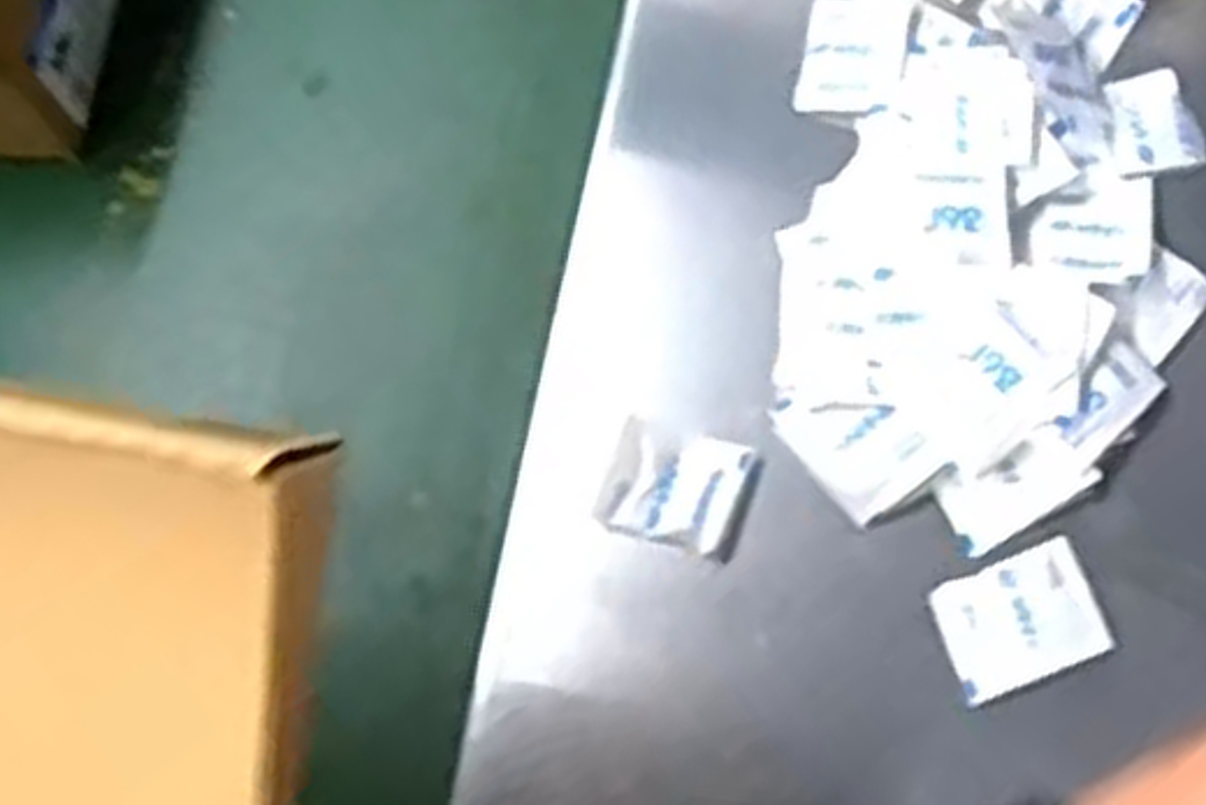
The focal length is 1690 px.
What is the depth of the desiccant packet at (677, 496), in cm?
52.0
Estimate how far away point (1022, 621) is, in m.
0.496
